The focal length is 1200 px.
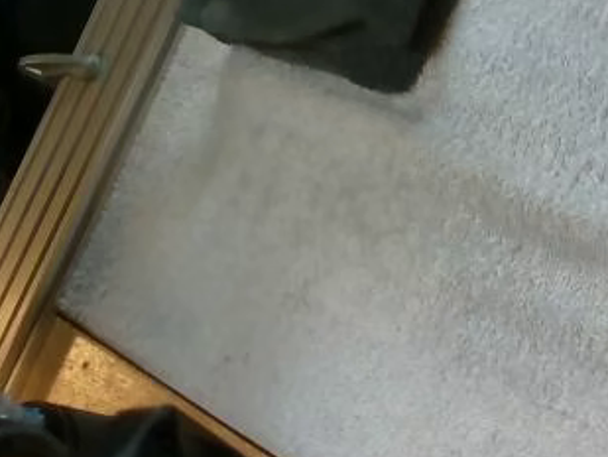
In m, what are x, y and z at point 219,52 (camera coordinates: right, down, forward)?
(-0.046, -0.097, 0.667)

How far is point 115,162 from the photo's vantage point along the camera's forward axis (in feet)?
2.353

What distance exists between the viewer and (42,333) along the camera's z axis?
717mm

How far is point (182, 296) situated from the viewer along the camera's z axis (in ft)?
2.029

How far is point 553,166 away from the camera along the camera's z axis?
1.564 ft

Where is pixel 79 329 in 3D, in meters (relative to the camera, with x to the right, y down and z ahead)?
(-0.123, 0.056, 0.681)

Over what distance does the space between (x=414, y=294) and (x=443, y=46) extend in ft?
0.388

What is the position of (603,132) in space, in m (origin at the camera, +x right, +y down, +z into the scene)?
(0.118, -0.038, 0.465)

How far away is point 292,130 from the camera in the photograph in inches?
23.65

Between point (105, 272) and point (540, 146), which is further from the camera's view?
point (105, 272)

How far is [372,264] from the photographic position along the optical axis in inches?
20.89

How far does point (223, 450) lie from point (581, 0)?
0.250 m

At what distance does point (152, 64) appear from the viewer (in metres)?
0.719

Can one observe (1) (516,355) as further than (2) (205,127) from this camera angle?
No

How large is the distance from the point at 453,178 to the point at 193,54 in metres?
0.225

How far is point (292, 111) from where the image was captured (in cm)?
60.6

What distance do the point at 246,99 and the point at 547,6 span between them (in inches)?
7.41

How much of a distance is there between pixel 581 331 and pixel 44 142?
1.378 ft

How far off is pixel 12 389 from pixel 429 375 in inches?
12.42

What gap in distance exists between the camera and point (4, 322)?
0.726 m
